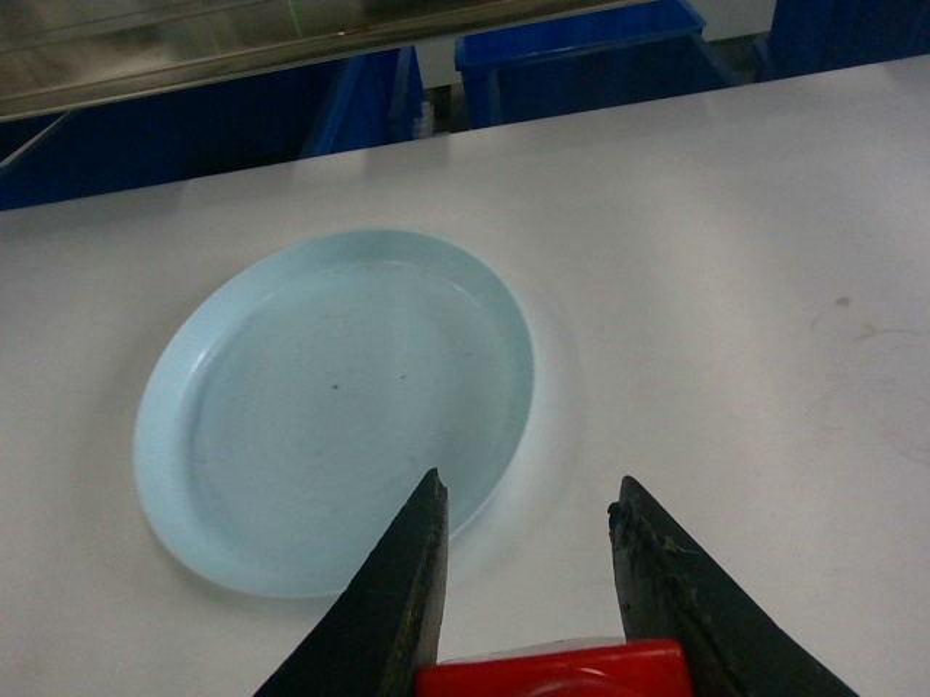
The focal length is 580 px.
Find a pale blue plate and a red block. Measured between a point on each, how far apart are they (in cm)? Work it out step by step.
Pale blue plate: at (336, 408), depth ≈ 27.6 cm
Red block: at (560, 673), depth ≈ 6.3 cm
Difference in the image plane ≈ 7.6 cm
Depth difference = 27.6 - 6.3 = 21.3 cm
Total distance = sqrt(difference in the image plane^2 + depth difference^2) = sqrt(7.6^2 + 21.3^2) = 22.6 cm
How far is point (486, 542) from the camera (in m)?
0.23
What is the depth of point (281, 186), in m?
0.38
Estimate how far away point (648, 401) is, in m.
0.26
